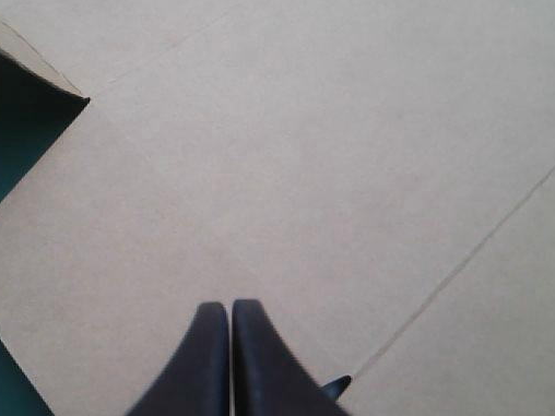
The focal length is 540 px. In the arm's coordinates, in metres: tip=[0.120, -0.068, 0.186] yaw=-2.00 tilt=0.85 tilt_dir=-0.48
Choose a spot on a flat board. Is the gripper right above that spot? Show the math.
Flat board: pixel (317, 161)
Spot straight below the gripper: (215, 408)
Error right in the picture ≈ 0.055 m
Error up in the picture ≈ 0.120 m
Picture right, in the arm's axes = (cos(yaw), sin(yaw)) = (cos(-2.00), sin(-2.00)) = (-0.416, -0.909)
Picture up, in the arm's axes = (-sin(yaw), cos(yaw)) = (0.909, -0.416)
Move = error right × picture right + error up × picture up = 0.055 × (-0.416, -0.909) + 0.120 × (0.909, -0.416) = (0.086, -0.100) m
Target = tip + move = (0.120, -0.068) + (0.086, -0.100) = (0.206, -0.168) m
Length of the move = √(0.086² + (-0.100)²) = 0.132 m
Lined up (within 0.02 m)? 0.132 ≥ 0.02, so no
